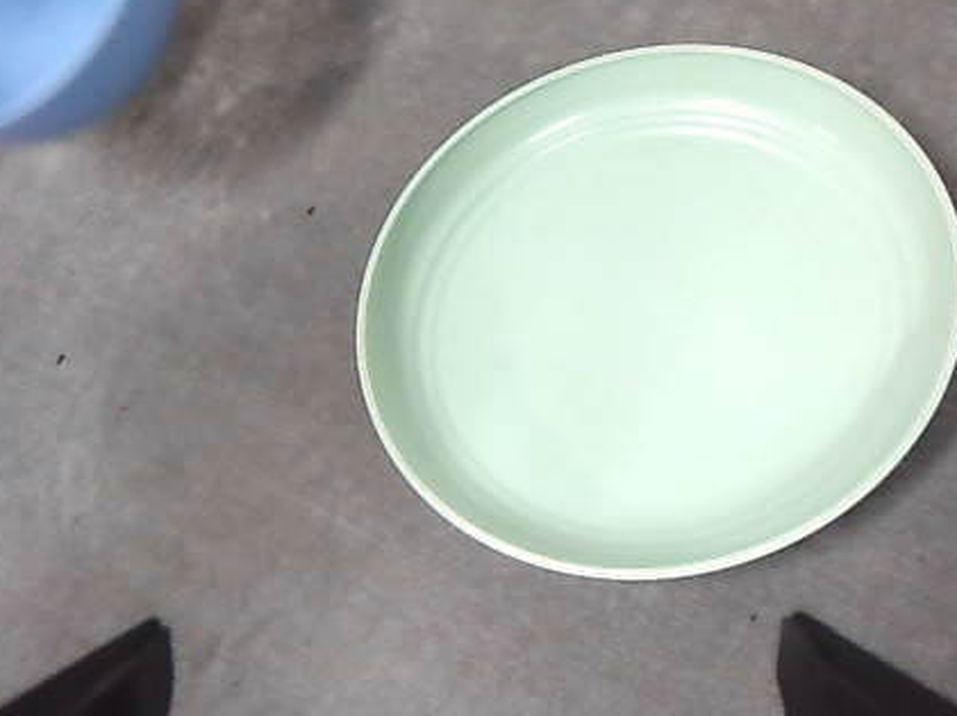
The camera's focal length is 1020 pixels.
Does the green plate at x=662, y=305 need to be pushed right or left to be horizontally centred in the photo?
left
In terms of width, is the green plate at x=662, y=305 smaller than 250 mm?
yes
